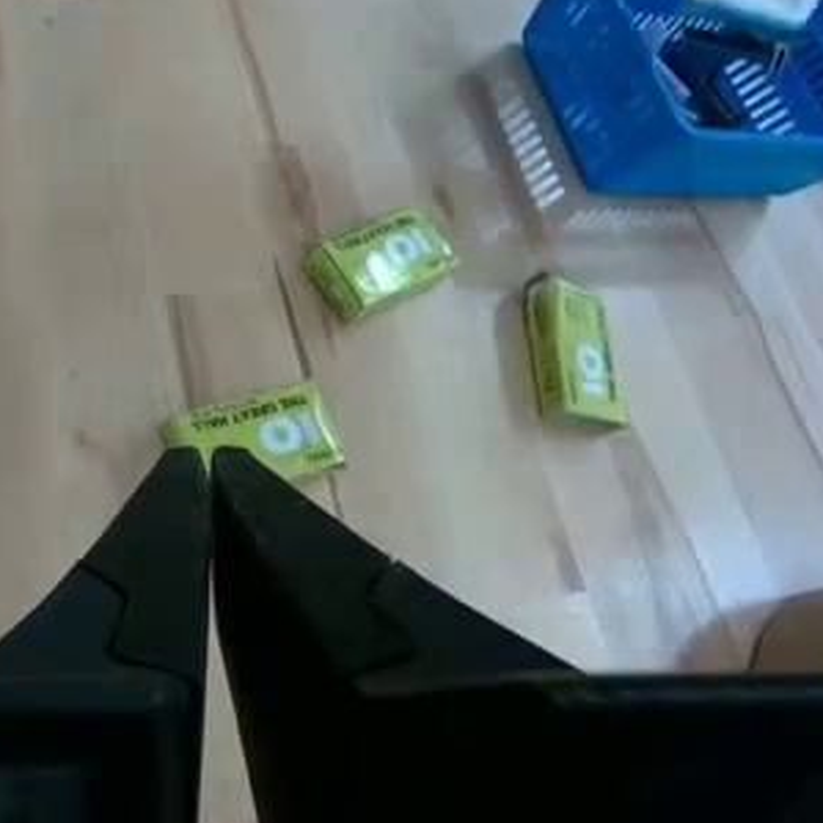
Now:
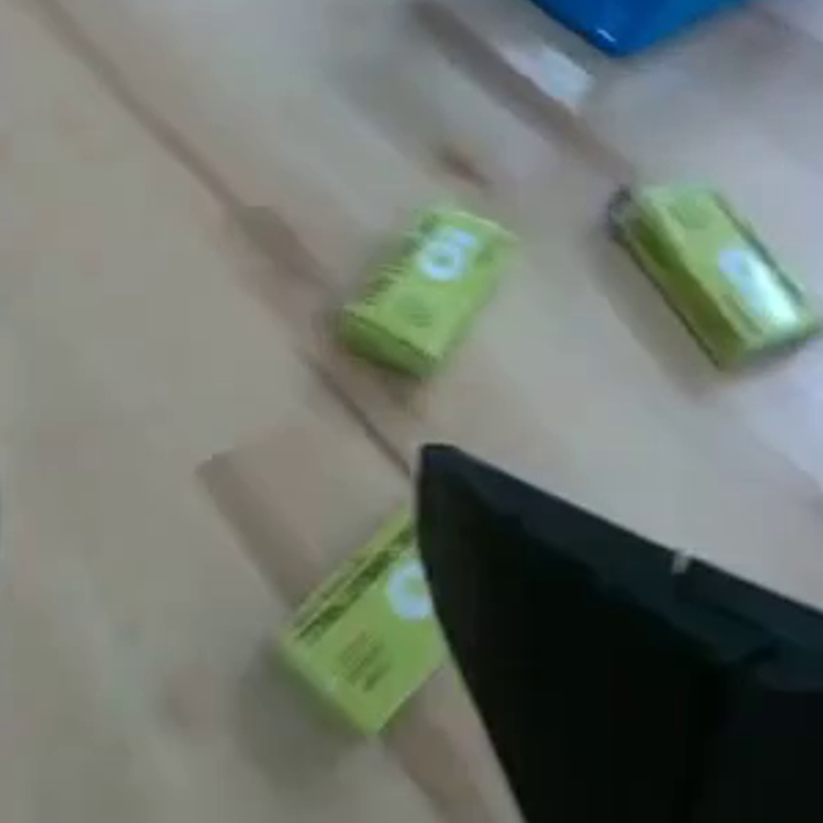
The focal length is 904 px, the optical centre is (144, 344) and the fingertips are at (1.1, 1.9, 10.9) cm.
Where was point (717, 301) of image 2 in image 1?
[562, 373]
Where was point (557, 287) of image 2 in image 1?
[466, 309]
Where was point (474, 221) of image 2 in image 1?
[435, 237]
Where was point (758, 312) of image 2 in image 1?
[582, 390]
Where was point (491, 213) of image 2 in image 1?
[448, 238]
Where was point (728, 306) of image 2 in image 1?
[567, 379]
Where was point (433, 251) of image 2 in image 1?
[398, 240]
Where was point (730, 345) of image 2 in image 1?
[554, 403]
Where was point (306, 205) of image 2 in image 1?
[327, 166]
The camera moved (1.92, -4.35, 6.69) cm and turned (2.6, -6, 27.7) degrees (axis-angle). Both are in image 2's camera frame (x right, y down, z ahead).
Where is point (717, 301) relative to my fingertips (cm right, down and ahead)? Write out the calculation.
Match in image 1: (562, 373)
Lens distortion: small
With the camera's turn undone = (562, 373) rotated by (-2.6, 6, -27.7) degrees = (651, 184)
Disparity in y = 184 - 301 = -117 px
Pixels from centre = 184 - 344 = -160 px
Depth = (focal length * move down - pixels from centre * move ahead) / disparity = (904 * (-4.35) - (-160) * 6.69) / (-117) = (-3932.4 - (-1070.4)) / (-117) = -2862 / (-117) = 24.5 cm
Right of the camera = (x - centre x) * depth / focal length = (717 - 144) * 24.5 / 904 = 15.5 cm
Down from the camera = (y - centre y) * depth / focal length = (301 - 344) * 24.5 / 904 = -1.2 cm
From the fingertips = (right, down, depth) - fingertips = (15.5, -1.2, 24.5) - (1.1, 1.9, 10.9) = (14.4, -3.1, 13.6) cm
Between the fingers? no
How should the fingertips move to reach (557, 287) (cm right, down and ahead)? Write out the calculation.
Match in image 1: (466, 309)
Lens distortion: small
With the camera's turn undone = (466, 309) rotated by (-2.6, 6, -27.7) degrees = (525, 174)
Disparity in y = 174 - 287 = -113 px
Pixels from centre = 174 - 344 = -170 px
Depth = (focal length * move down - pixels from centre * move ahead) / disparity = (904 * (-4.35) - (-170) * 6.69) / (-113) = (-3932.4 - (-1137.3)) / (-113) = -2795.1 / (-113) = 24.7 cm
Right of the camera = (x - centre x) * depth / focal length = (557 - 144) * 24.7 / 904 = 11.3 cm
Down from the camera = (y - centre y) * depth / focal length = (287 - 344) * 24.7 / 904 = -1.6 cm
From the fingertips = (right, down, depth) - fingertips = (11.3, -1.6, 24.7) - (1.1, 1.9, 10.9) = (10.2, -3.5, 13.8) cm
Between the fingers? no
